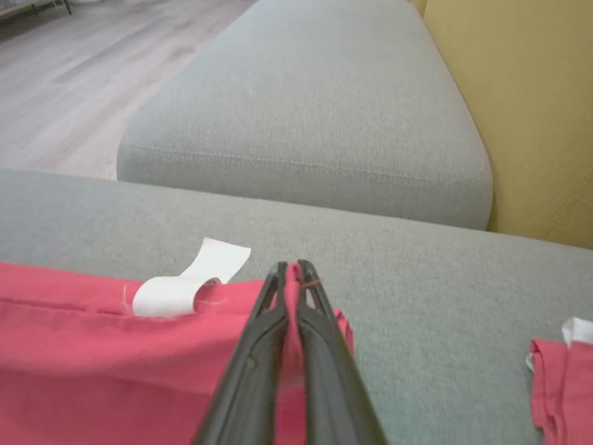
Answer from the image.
<question>Is the spot at pixel (474, 62) less than 90cm away from where the picture was taken?
A: Yes
B: No</question>
<answer>A</answer>
<question>Is the spot at pixel (467, 276) less than 12cm away from where the picture was taken?
A: No
B: Yes</question>
<answer>A</answer>
<question>Is the spot at pixel (568, 133) less than 59cm away from where the picture was taken?
A: Yes
B: No</question>
<answer>A</answer>
<question>Is the spot at pixel (246, 238) less than 20cm away from where the picture was taken?
A: No
B: Yes</question>
<answer>A</answer>
<question>Is the spot at pixel (60, 255) less than 55cm away from where the picture was taken?
A: No
B: Yes</question>
<answer>B</answer>
